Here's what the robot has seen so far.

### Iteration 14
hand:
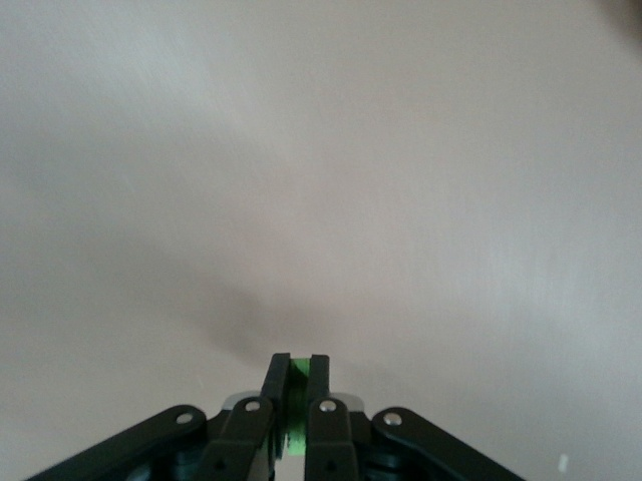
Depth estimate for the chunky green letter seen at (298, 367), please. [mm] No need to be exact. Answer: 150

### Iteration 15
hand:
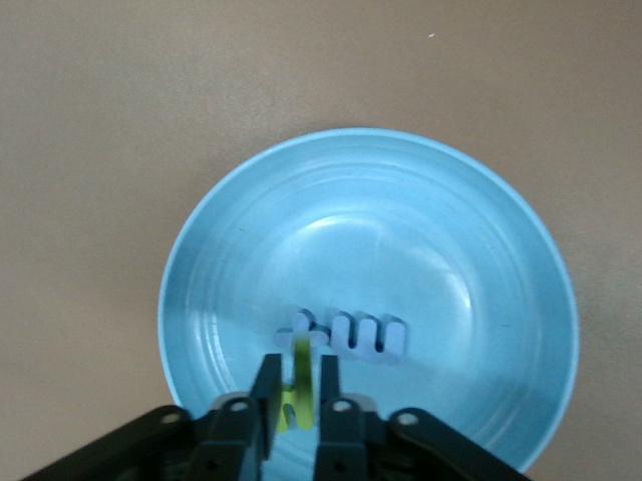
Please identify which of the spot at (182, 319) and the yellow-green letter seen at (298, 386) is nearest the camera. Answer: yellow-green letter seen at (298, 386)
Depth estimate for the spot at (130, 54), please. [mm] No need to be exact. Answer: 212
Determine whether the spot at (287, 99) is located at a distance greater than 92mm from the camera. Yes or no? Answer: Yes.
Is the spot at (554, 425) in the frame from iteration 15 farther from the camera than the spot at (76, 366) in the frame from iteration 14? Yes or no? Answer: No.
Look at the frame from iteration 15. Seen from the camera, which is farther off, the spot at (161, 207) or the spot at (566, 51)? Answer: spot at (161, 207)
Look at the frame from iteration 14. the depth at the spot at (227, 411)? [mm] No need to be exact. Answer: 125
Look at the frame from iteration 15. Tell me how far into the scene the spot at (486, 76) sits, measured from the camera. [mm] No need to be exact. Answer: 188
